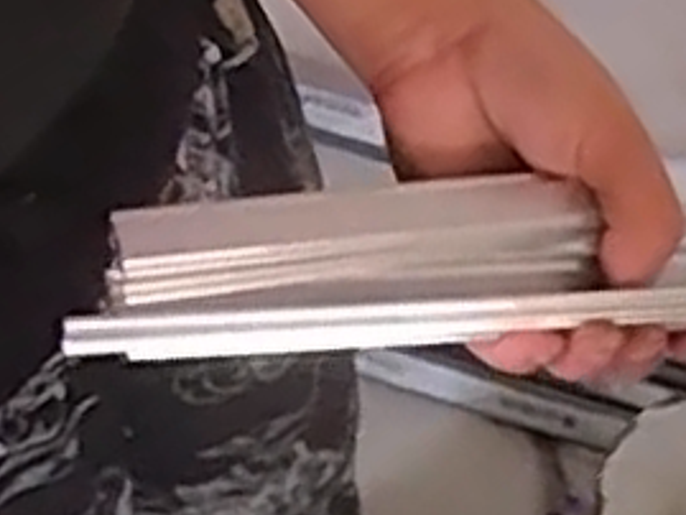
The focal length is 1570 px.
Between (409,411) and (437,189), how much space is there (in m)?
1.030

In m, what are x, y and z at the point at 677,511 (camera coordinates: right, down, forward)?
(0.123, 0.093, 0.573)

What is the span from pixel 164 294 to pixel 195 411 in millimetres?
327

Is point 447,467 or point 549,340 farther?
point 447,467

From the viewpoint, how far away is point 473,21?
484 mm

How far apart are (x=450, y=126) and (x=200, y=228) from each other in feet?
0.271

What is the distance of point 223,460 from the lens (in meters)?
0.833

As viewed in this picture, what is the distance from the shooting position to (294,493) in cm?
93.5

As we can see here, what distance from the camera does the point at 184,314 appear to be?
0.463 metres

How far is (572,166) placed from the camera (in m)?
0.478

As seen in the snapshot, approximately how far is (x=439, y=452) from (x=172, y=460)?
2.306 ft

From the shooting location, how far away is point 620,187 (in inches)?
18.57

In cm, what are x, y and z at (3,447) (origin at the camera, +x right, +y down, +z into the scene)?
(-11.4, 6.4, 54.7)

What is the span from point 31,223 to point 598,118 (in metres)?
0.170

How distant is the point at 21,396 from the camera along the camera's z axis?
0.535 m

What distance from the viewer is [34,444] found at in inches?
22.34

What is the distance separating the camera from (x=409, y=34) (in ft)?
1.591

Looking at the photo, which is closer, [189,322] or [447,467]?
[189,322]

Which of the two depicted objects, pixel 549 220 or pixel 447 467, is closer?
pixel 549 220

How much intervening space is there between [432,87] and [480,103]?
0.016 meters

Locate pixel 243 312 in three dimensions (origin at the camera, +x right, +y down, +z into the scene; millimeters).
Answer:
(-29, 16, 469)
